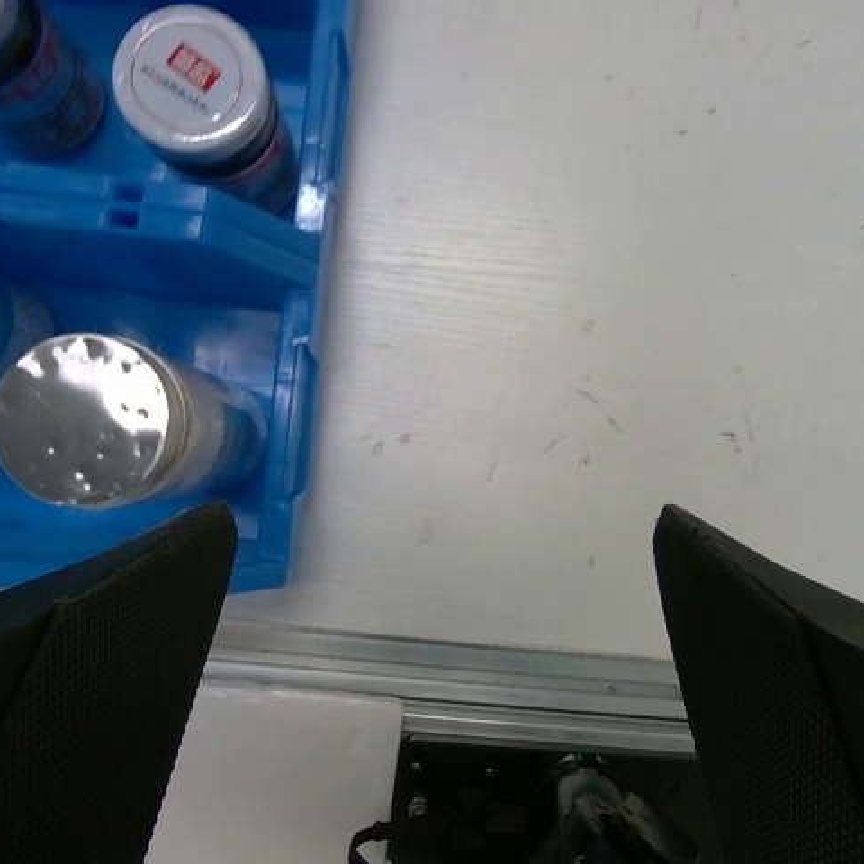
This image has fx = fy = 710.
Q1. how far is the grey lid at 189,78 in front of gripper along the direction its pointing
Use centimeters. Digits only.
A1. 21.1

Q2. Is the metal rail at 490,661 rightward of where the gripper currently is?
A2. Yes.

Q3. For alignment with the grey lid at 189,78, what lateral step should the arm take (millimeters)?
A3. left by 110

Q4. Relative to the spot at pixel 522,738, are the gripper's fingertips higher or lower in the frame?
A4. Higher.

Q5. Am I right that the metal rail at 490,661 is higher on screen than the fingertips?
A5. No.

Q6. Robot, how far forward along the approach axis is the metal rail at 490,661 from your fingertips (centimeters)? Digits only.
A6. 6.9

